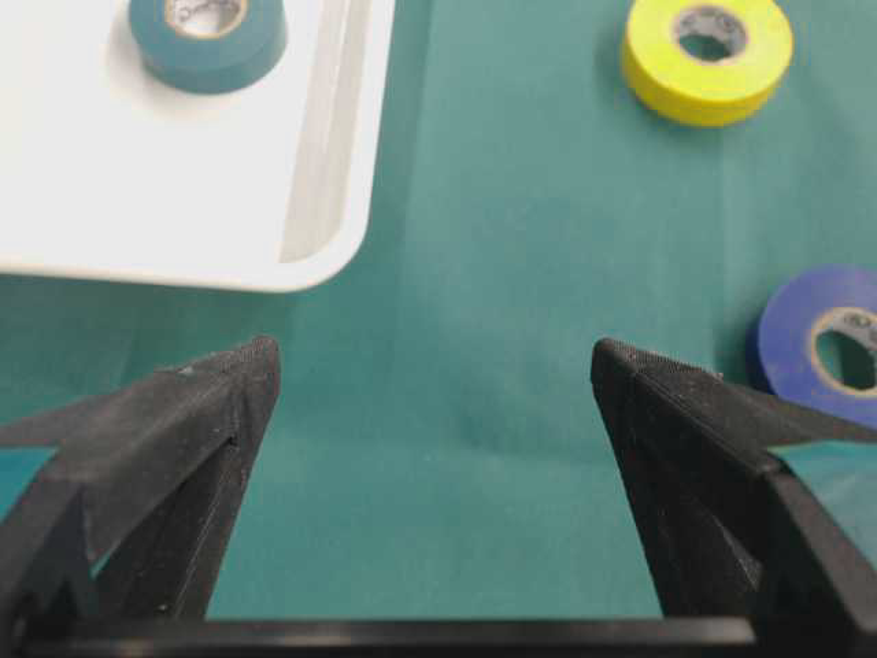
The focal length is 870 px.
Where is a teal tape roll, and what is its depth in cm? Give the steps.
Pixel: (224, 61)
Edge pixels: (140, 46), (284, 46)
Size in pixels = 284 - 140 = 144 px
Actual size ≈ 6.4 cm
Distance = focal length · actual size / size in pixels = 870 · 6.4 / 144 = 38.7 cm
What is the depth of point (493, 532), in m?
0.328
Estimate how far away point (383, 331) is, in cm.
35.8
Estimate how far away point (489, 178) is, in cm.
38.6
